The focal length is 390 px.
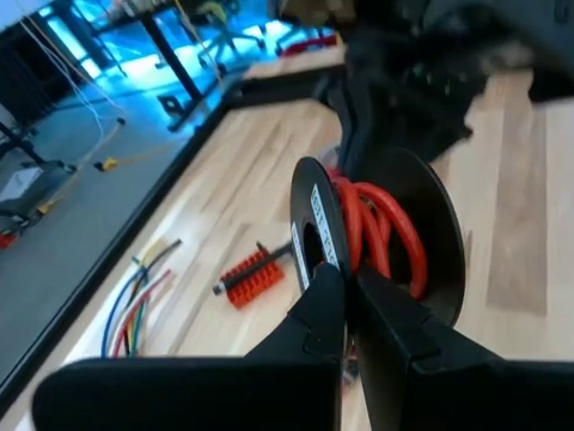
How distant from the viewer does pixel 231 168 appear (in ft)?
2.06

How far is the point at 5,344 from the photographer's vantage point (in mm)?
2081

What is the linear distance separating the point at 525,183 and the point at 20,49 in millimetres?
5085

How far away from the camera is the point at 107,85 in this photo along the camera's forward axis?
4.61 meters

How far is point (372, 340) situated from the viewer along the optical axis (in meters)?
0.08

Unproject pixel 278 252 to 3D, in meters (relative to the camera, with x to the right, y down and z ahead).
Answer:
(-0.009, 0.041, 0.432)

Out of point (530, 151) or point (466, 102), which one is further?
point (530, 151)

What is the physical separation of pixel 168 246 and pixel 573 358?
18.72 inches

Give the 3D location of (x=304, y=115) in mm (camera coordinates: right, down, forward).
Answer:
(30, -167, 650)

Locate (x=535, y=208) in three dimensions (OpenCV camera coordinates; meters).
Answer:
(0.237, -0.006, 0.356)

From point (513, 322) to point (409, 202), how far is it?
23.1cm

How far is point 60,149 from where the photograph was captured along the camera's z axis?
3856mm

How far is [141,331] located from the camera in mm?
462

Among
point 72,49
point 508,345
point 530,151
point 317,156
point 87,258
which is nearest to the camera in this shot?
point 508,345

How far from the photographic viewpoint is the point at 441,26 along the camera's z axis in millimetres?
152

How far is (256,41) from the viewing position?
3561 mm

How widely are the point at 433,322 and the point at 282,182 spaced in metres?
0.48

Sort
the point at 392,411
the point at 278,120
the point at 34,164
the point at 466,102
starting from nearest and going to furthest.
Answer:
the point at 392,411 < the point at 466,102 < the point at 278,120 < the point at 34,164

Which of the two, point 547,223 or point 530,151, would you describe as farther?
point 530,151

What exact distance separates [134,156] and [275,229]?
2.89m

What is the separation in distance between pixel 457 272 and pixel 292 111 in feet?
1.95

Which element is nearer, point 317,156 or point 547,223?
point 547,223

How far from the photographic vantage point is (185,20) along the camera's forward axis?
3.47m
